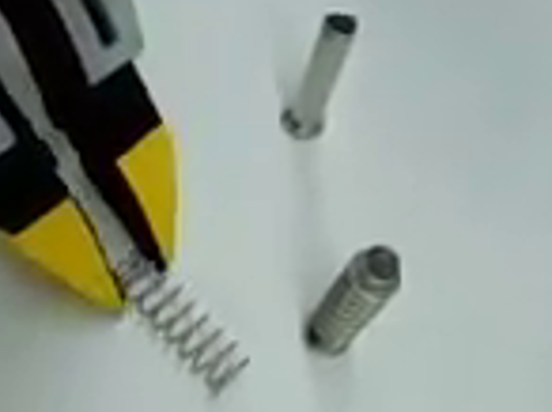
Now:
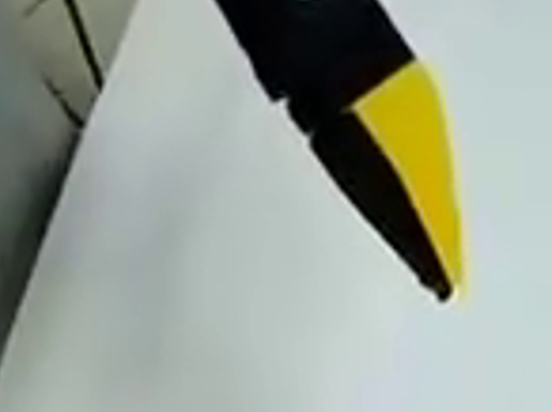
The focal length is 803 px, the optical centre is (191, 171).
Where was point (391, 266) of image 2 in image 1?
out of view
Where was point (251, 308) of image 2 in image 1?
out of view
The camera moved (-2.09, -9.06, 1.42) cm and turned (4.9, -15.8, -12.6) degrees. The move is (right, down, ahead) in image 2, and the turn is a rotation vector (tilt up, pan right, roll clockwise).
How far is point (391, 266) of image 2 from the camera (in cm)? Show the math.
In image 1: out of view, so can't triangulate
Depth by eye ≈ 32.1 cm
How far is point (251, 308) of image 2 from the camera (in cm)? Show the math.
In image 1: out of view, so can't triangulate
Depth by eye ≈ 31.2 cm
